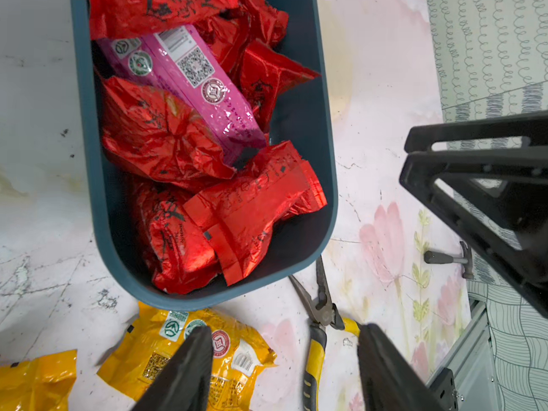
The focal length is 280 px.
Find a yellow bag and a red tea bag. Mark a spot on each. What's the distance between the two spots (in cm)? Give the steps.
Yellow bag: pixel (7, 402), depth ≈ 12.8 cm
Red tea bag: pixel (160, 141), depth ≈ 15.8 cm
Offset in the image plane ≈ 12.7 cm
Depth offset = 15.8 − 12.8 = 3.0 cm
Straight-line distance = √(offset in the image plane² + depth offset²) = √(12.7² + 3.0²) = 13.0 cm
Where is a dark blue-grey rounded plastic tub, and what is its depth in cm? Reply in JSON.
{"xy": [300, 122], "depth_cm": 24.6}
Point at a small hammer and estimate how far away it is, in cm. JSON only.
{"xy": [436, 258], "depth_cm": 45.4}
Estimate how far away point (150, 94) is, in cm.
15.5
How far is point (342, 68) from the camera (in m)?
0.35
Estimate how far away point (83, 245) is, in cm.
17.5
